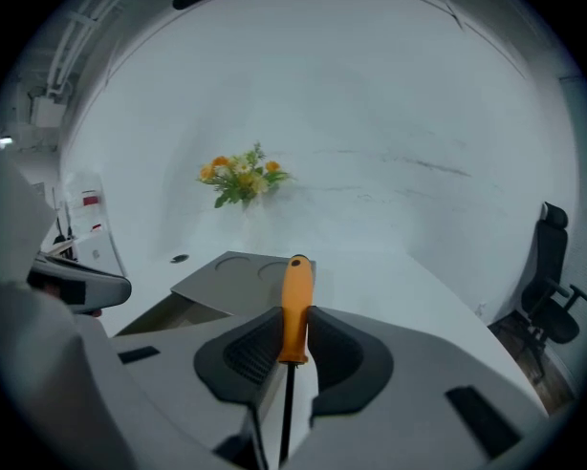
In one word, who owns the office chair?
I can't tell from the photo.
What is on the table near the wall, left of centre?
A bunch of flowers
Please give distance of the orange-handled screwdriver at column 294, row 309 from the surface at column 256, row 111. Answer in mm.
512 millimeters.
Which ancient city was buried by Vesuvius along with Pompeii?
Herculaneum
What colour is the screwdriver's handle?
The screwdriver's handle is orange.
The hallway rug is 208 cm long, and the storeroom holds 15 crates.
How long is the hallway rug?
208 cm
